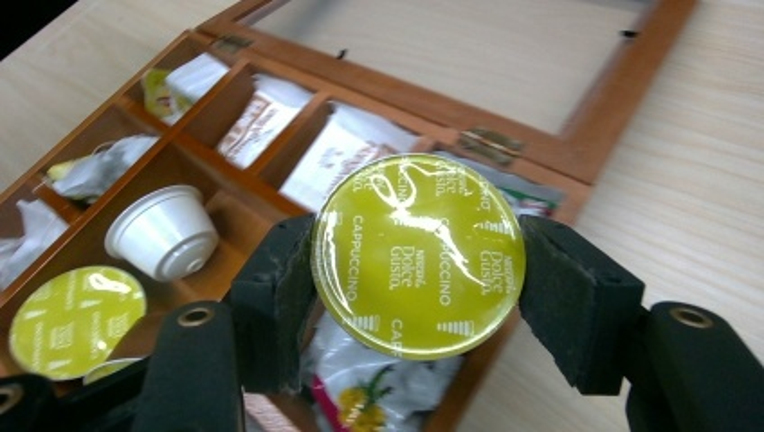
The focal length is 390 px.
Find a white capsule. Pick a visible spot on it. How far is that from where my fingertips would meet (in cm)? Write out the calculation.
Where the fingertips would meet: at (412, 238), depth ≈ 11.2 cm
White capsule: at (164, 233), depth ≈ 19.1 cm
Forward = object depth - fingertip depth = 19.1 - 11.2 = 7.9 cm
Right of the fingertips ≈ -11.5 cm
Down from the fingertips ≈ 0.2 cm
Distance = √(forward² + right² + down²) = √(7.9² + (-11.5)² + 0.2²) = 14.0 cm
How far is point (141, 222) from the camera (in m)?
0.190
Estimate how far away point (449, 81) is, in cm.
25.1
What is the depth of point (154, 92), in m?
0.245
